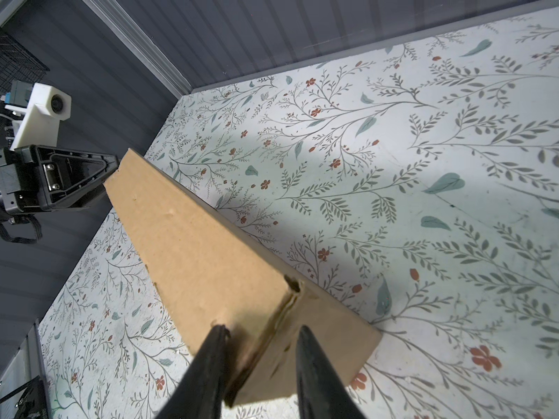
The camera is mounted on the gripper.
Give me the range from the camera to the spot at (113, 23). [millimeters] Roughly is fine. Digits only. 576
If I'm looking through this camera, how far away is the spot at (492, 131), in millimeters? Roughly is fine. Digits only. 237
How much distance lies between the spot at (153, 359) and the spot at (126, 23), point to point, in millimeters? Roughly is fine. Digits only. 754
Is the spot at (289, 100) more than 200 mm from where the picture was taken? Yes
